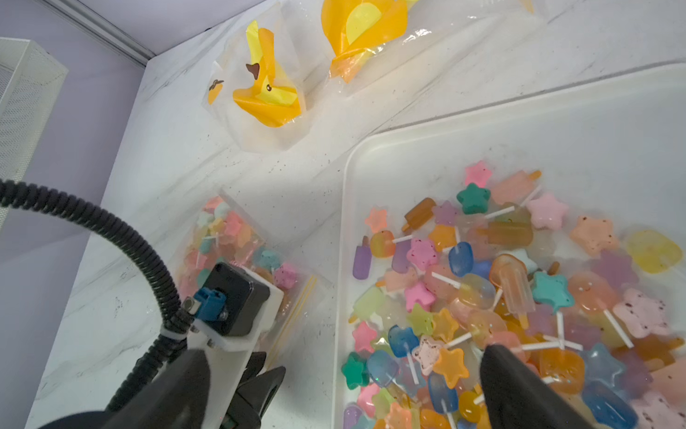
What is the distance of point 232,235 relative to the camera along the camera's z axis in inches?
14.19

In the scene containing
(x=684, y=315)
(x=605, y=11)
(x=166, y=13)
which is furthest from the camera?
(x=166, y=13)

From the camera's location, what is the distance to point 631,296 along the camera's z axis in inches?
7.14

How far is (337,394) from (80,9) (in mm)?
773

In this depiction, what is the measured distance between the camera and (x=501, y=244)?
0.219 metres

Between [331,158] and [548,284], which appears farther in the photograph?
[331,158]

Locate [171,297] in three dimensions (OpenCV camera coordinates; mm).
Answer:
(-86, 38, 160)

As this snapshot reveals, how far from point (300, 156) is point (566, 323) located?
275mm

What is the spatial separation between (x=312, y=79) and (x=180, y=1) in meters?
0.369

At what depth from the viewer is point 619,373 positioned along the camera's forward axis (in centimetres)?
17.6

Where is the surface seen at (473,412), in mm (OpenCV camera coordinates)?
(78, 109, 198)

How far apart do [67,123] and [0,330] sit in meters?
0.344

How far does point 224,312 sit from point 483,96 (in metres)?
0.254

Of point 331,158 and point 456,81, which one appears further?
point 331,158

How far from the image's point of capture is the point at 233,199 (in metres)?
0.398

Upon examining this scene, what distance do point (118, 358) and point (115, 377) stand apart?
0.021m

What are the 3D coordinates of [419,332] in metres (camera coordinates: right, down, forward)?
(0.054, 0.077, 0.231)

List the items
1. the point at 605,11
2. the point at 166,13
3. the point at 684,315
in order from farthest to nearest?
the point at 166,13
the point at 605,11
the point at 684,315

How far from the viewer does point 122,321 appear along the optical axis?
0.453m

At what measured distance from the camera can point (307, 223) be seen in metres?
0.329

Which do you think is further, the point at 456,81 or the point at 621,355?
the point at 456,81

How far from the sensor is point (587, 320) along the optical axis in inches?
7.45

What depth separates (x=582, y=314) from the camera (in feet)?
0.625
